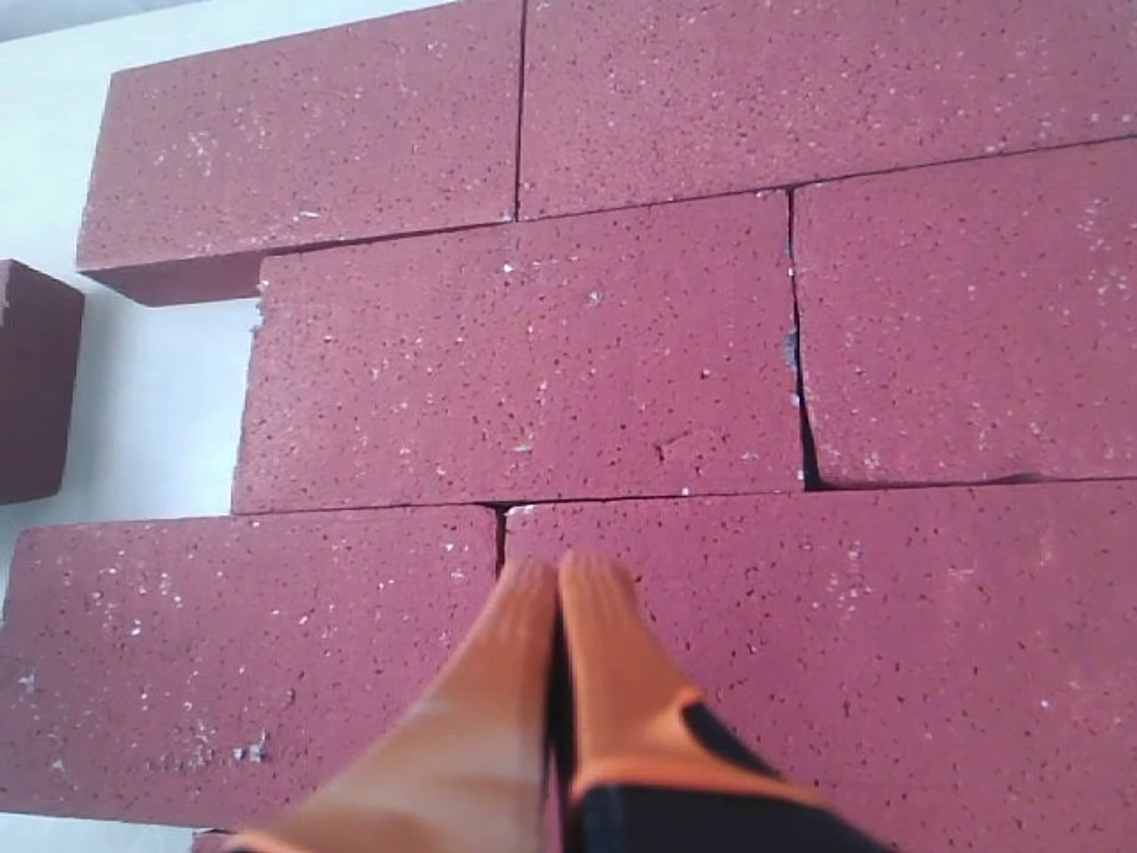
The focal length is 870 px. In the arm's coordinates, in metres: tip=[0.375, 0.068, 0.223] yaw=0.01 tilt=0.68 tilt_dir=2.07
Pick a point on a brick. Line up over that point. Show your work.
Brick: pixel (917, 649)
Going straight down, the gripper lands at: (751, 610)
Error right in the picture ≈ 0.051 m
Error up in the picture ≈ -0.011 m
Picture right, in the arm's axes = (cos(yaw), sin(yaw)) = (cos(0.01), sin(0.01)) = (1.000, 0.010)
Picture up, in the arm's axes = (-sin(yaw), cos(yaw)) = (-0.010, 1.000)
Move = error right × picture right + error up × picture up = 0.051 × (1.000, 0.010) + (-0.011) × (-0.010, 1.000) = (0.051, -0.010) m
New position = tip + move = (0.375, 0.068) + (0.051, -0.010) = (0.426, 0.058) m
Distance to move = √(0.051² + (-0.010)²) = 0.052 m
Lined up before the move (within 0.02 m)? 0.052 ≥ 0.02, so no
